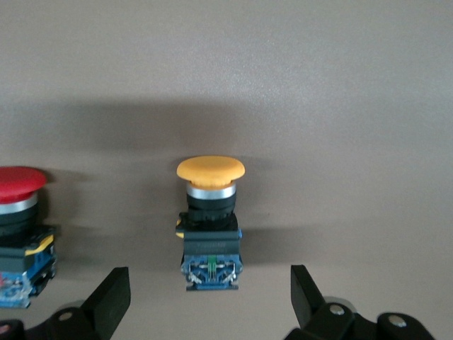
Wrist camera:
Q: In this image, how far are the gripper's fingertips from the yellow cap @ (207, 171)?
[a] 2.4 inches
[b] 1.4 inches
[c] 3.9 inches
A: [a]
